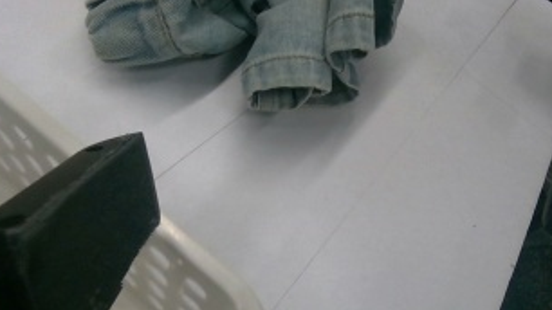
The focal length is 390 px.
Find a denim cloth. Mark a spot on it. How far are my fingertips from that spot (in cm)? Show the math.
Where the fingertips would meet: pixel (343, 167), depth ≈ 10.8 cm
Denim cloth: pixel (168, 13), depth ≈ 20.3 cm
Forward = object depth − fingertip depth = 20.3 − 10.8 = 9.5 cm
Right of the fingertips ≈ -8.7 cm
Down from the fingertips ≈ -8.5 cm
Distance = √(forward² + right² + down²) = √(9.5² + (-8.7)² + (-8.5)²) = 15.4 cm
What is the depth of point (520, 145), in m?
0.33
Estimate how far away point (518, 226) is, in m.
0.28
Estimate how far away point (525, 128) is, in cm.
34.5
